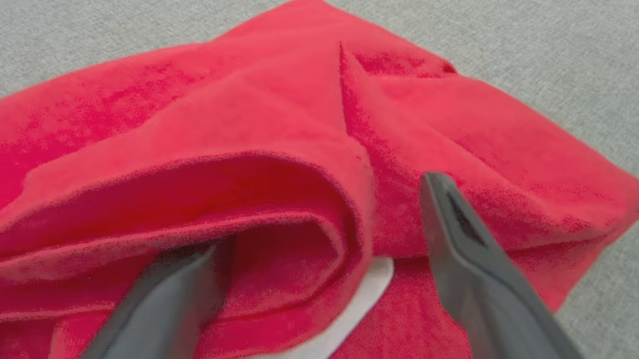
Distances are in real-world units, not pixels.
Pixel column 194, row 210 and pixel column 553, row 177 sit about 4.7 inches from each other.
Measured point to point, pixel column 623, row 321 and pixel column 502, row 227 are 2.8 inches apart.
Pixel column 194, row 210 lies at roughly 3.4 inches from the camera.
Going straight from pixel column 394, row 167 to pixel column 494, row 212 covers 1.2 inches.
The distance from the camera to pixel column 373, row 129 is 4.8 inches.
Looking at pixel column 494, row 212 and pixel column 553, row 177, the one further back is pixel column 553, row 177.
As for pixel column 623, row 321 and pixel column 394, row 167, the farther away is pixel column 623, row 321.
